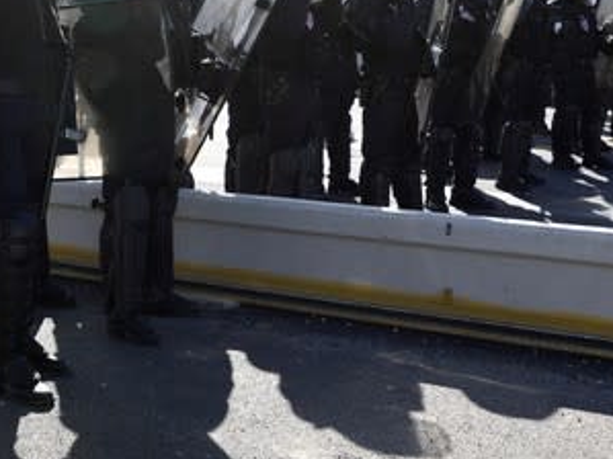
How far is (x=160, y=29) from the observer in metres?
6.02

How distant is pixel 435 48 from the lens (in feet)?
29.9

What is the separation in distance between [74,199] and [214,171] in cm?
542

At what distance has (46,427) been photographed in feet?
15.9

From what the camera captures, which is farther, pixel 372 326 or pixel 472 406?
pixel 372 326

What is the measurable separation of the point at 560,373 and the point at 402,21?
3608 mm

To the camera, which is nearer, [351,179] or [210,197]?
[210,197]

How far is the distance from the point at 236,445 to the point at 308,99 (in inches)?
133

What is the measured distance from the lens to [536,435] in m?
4.91

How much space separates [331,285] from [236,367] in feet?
3.36

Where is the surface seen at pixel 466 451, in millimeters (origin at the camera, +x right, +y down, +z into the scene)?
(553, 778, 4716)

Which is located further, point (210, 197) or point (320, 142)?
point (320, 142)

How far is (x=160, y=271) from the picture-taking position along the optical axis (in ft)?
21.3

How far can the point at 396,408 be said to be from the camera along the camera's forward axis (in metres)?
5.18

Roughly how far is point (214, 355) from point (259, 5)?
1.93 meters

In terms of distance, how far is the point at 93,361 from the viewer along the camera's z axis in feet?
18.7

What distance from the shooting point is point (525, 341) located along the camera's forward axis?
6.03 meters

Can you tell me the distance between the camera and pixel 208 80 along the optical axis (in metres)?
6.56

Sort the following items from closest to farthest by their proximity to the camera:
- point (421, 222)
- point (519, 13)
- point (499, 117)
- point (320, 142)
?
point (421, 222) < point (320, 142) < point (519, 13) < point (499, 117)

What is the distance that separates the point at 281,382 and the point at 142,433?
2.81ft

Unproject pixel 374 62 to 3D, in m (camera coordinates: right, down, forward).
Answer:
(0.43, -1.08, 8.80)

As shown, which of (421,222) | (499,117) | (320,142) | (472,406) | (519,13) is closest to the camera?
(472,406)

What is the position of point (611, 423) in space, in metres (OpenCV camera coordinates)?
(1.12, 0.72, 5.08)
